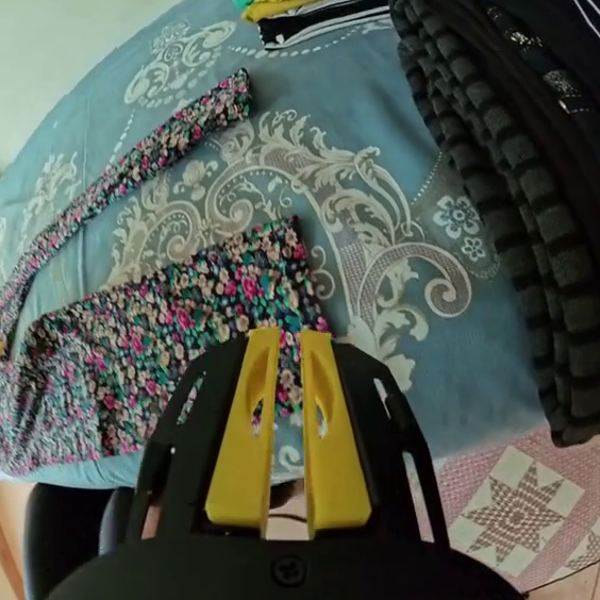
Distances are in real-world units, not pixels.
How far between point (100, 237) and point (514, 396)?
0.568 m

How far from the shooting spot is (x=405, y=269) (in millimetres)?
251

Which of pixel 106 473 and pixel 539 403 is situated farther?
pixel 106 473

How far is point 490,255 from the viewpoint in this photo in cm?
23.3

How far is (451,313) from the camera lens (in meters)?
0.228

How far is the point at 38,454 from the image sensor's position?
1.254 ft

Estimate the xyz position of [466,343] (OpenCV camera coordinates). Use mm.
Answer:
(135, 31, 220)

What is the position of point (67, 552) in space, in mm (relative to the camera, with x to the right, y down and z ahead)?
(-430, 443, 310)

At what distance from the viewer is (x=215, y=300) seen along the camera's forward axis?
30.1cm

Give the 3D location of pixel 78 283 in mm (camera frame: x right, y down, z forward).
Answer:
(-366, -39, 417)

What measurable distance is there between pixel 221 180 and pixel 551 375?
15.12 inches

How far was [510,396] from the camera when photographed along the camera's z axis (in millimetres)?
203

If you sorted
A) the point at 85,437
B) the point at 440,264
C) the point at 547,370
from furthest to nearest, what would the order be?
the point at 85,437
the point at 440,264
the point at 547,370

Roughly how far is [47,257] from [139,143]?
287 millimetres

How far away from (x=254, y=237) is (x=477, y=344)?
0.740ft

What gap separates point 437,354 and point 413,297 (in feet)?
0.169

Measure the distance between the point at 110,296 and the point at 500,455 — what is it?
98.7cm

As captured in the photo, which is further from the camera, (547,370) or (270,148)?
(270,148)

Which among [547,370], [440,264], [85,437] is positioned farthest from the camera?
[85,437]

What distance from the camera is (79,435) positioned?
0.342m

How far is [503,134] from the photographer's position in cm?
17.4

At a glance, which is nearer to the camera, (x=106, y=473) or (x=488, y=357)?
(x=488, y=357)

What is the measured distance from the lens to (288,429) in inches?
9.90
